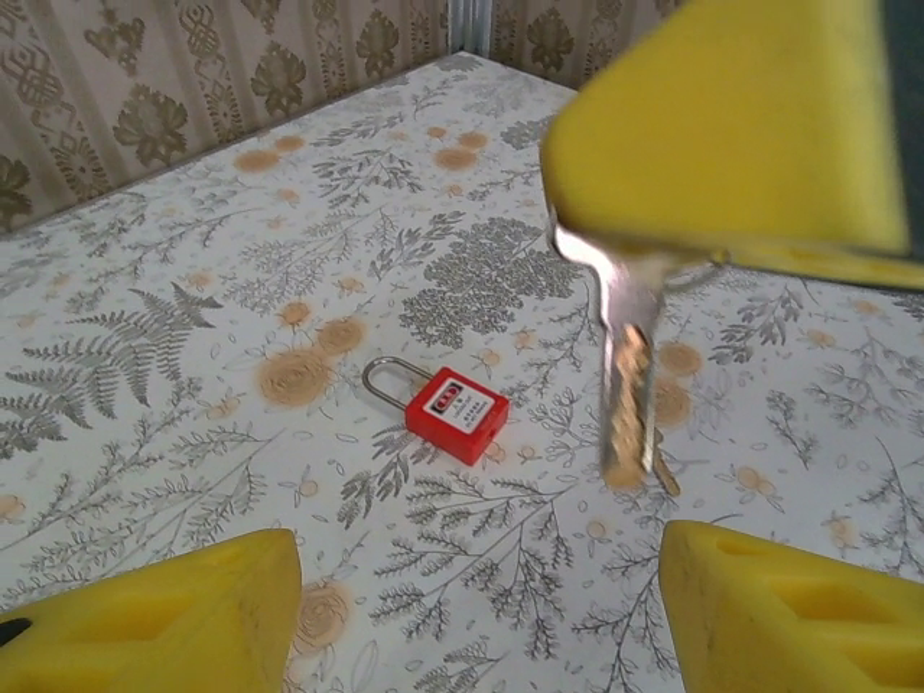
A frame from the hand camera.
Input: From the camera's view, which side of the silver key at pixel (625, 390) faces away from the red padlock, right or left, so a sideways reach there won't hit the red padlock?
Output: right
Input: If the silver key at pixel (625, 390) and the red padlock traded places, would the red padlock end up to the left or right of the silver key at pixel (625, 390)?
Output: right
